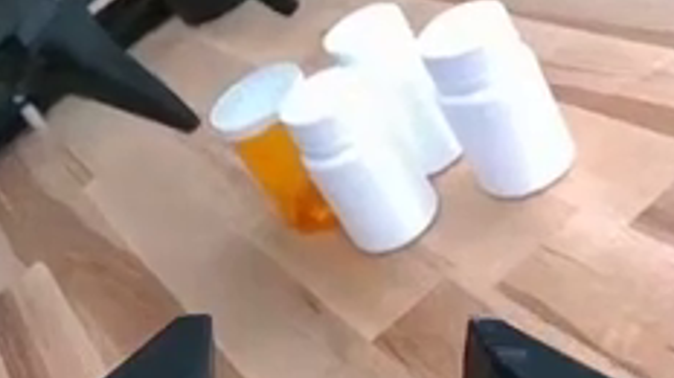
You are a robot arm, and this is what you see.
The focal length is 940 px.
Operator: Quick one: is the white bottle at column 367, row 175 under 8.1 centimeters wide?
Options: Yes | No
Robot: Yes
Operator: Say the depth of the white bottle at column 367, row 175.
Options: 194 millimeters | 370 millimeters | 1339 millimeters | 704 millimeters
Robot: 370 millimeters
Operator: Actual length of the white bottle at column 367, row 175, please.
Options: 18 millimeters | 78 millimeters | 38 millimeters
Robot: 78 millimeters
